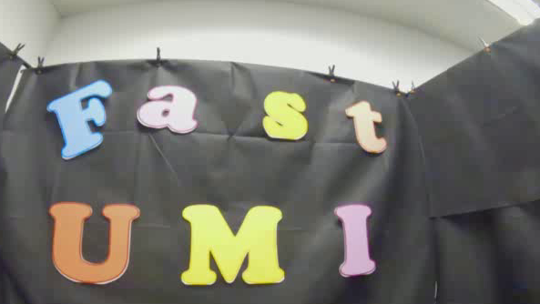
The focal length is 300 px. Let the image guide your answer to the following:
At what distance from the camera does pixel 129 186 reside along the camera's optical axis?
37.22 inches

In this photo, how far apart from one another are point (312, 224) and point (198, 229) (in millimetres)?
414

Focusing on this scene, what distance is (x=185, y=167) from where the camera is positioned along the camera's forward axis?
40.91 inches

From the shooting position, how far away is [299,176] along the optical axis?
115.2 cm

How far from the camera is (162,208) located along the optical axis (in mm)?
939

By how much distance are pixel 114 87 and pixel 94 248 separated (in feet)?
2.525

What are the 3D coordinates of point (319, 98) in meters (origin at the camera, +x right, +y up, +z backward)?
(0.236, 0.295, -1.385)

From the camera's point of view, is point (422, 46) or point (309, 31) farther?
point (422, 46)

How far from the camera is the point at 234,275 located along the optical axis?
2.909ft

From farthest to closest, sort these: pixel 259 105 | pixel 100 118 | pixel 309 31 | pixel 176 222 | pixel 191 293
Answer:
pixel 309 31, pixel 259 105, pixel 100 118, pixel 176 222, pixel 191 293

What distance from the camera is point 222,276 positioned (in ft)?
2.872

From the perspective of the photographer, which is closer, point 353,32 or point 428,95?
point 428,95

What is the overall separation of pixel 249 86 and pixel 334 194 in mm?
636

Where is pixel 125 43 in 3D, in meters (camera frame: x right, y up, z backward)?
(-0.836, 0.844, -1.610)

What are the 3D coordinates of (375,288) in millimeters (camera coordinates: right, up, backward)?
(434, -562, -986)

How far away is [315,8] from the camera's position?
81.33 inches

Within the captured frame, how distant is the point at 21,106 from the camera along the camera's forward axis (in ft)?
3.015

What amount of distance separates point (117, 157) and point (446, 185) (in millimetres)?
1363

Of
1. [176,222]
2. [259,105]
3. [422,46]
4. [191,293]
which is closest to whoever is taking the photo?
[191,293]

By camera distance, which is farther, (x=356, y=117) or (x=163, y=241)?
(x=356, y=117)

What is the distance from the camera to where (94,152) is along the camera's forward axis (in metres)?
0.969

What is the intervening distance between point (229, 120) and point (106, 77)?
591 millimetres

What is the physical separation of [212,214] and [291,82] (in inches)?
31.76
